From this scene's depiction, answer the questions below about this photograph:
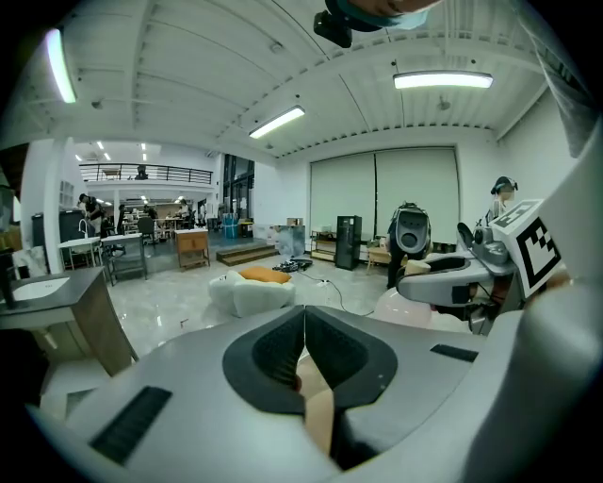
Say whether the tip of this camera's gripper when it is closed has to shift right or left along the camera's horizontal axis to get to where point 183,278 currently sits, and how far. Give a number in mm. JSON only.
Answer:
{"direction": "left", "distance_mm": 2040}

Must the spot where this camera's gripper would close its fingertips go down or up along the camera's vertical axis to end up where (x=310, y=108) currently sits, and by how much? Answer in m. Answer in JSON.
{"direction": "up", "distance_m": 2.317}

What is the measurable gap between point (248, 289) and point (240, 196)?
6.38m

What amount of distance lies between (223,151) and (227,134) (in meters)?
0.52

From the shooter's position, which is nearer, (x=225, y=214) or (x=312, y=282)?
(x=312, y=282)

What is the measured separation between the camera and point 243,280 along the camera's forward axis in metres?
1.19

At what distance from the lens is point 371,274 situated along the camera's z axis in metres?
2.45

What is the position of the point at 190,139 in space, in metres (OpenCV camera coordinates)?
(-2.439, -2.150, 2.277)

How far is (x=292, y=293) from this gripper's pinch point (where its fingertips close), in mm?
1411

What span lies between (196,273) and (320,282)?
7.544 feet

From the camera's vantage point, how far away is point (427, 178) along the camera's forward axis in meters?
2.26

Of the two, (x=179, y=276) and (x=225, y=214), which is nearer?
(x=179, y=276)

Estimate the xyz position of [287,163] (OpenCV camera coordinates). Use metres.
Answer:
(-0.416, -2.260, 4.107)

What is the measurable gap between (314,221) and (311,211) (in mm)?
288

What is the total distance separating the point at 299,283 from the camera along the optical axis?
2.15 m

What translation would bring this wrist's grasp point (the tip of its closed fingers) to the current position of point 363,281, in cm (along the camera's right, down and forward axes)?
(102.1, 69.9, 207.2)

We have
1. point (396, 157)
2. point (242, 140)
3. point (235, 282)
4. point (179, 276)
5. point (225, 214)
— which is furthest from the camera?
point (225, 214)

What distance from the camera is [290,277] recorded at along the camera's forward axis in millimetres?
1722

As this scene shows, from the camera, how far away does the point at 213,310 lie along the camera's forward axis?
1.31 meters

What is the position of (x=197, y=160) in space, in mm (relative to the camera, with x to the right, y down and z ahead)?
(-5579, -4062, 6069)

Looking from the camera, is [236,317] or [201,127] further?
[201,127]

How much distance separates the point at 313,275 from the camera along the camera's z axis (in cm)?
244.7

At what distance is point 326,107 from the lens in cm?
193.5

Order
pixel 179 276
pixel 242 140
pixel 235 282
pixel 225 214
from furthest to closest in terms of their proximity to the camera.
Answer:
pixel 225 214
pixel 242 140
pixel 179 276
pixel 235 282

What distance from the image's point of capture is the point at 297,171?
393.9 centimetres

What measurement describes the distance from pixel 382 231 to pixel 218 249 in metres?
4.01

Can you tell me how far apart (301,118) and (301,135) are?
639 mm
